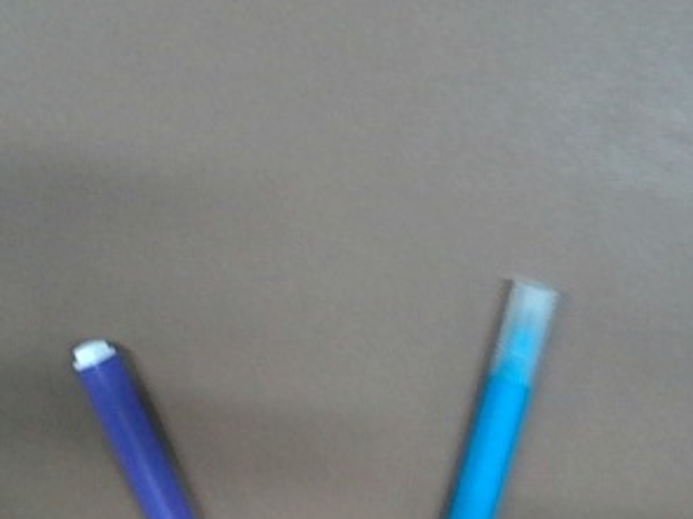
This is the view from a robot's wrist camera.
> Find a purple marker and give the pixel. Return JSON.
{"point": [158, 499]}
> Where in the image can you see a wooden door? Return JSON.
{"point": null}
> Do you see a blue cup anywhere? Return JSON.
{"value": false}
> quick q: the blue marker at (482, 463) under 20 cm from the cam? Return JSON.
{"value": false}
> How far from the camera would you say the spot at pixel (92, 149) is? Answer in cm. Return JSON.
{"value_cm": 31.6}
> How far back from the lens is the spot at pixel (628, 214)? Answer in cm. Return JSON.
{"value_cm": 31.7}
